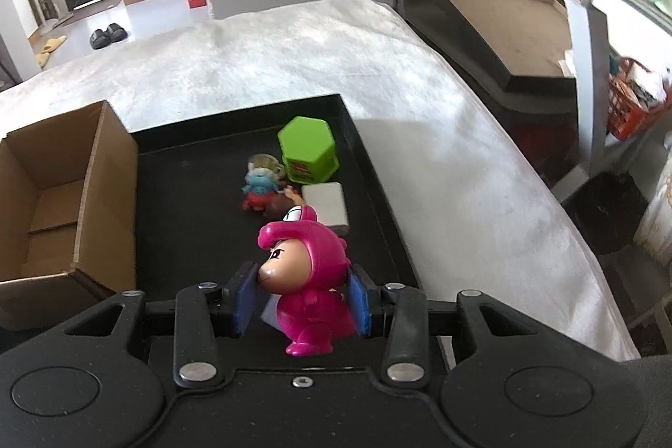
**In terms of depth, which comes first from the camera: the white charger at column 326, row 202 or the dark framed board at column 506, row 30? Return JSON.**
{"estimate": "white charger"}

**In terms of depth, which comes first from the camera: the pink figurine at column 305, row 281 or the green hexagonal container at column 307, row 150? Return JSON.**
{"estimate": "pink figurine"}

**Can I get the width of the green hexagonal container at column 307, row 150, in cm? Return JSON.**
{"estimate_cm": 4.8}

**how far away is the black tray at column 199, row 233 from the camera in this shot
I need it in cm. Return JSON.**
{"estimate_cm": 31.5}

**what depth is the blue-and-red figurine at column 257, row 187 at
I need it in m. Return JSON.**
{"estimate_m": 0.322}

